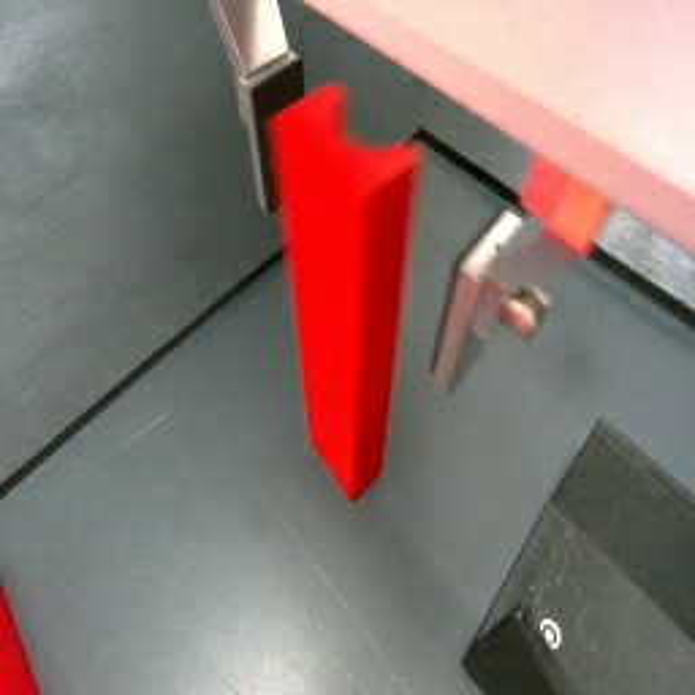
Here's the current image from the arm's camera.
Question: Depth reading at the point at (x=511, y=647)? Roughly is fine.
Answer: Maybe 0.14 m.

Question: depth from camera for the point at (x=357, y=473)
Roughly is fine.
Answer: The depth is 0.21 m.

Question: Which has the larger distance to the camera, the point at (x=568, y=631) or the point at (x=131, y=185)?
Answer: The farther one is the point at (x=131, y=185).

